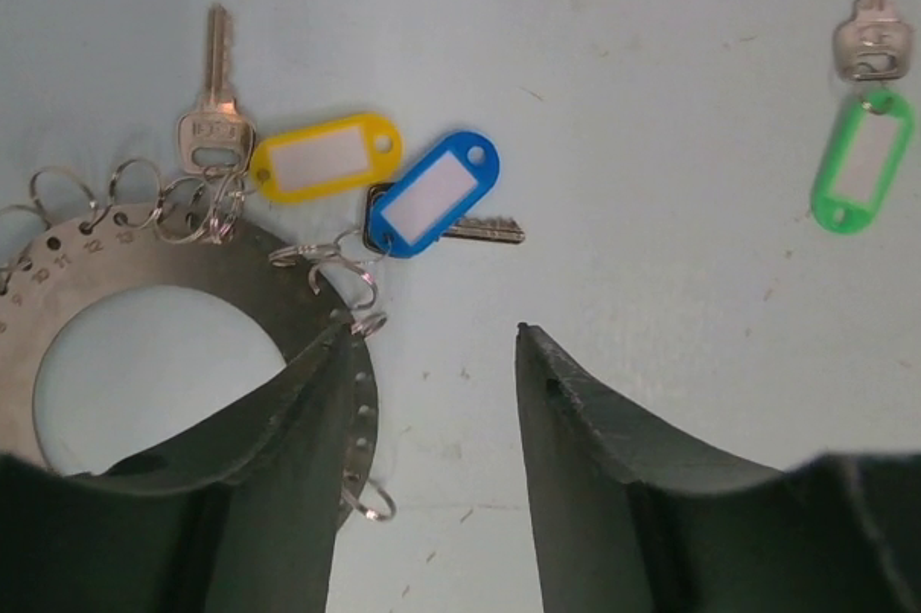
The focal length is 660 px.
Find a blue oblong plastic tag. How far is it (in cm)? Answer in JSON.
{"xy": [443, 184], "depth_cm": 21.3}
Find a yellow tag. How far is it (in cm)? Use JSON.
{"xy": [321, 160], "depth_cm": 21.2}
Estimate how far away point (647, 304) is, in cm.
22.3
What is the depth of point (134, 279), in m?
0.21
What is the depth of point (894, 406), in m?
0.23
